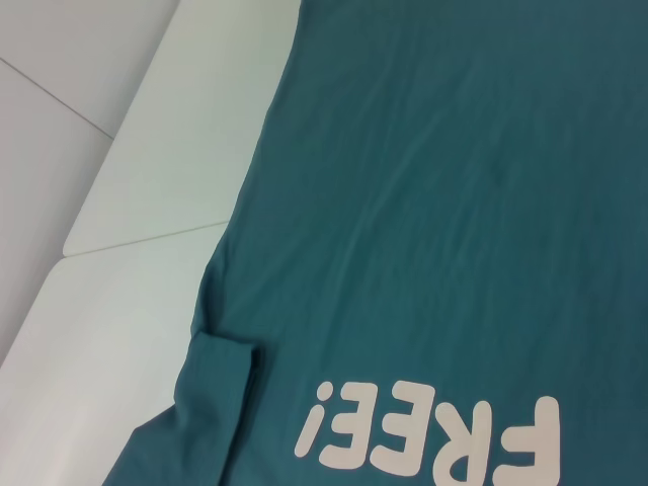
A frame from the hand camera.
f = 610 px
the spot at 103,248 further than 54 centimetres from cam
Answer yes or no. yes
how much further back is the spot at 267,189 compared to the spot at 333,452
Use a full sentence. Compared with the spot at 333,452, the spot at 267,189 is farther from the lens by 20.1 centimetres.
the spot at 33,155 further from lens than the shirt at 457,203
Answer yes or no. yes
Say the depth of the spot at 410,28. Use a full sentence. The camera's distance to the spot at 410,28 comes out to 56.1 centimetres.
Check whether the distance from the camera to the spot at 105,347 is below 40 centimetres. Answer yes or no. no
